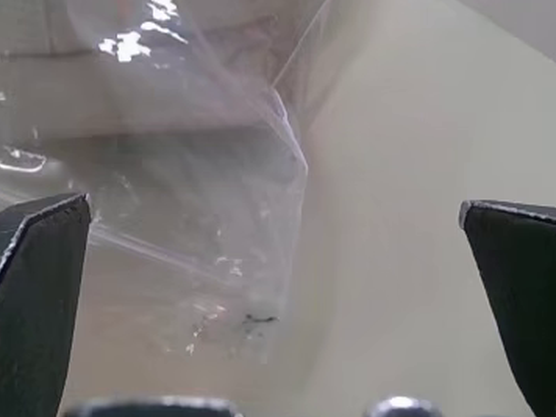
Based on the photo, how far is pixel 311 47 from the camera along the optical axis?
7.40 inches

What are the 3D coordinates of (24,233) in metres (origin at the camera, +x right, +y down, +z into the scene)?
(-0.031, 0.003, 0.073)

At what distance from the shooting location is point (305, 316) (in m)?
0.145

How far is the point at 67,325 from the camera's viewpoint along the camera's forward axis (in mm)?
86

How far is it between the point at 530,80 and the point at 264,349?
0.129 m

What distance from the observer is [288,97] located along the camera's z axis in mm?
176

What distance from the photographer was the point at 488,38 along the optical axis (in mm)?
211

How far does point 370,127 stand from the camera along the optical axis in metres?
0.182

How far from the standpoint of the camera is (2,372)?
2.43 inches

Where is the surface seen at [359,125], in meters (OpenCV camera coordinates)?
(0.024, -0.024, 0.181)

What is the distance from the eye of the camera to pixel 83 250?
0.319 feet

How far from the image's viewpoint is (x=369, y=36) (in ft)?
0.653

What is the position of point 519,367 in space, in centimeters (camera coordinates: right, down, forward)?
(3.4, 2.2, 9.0)
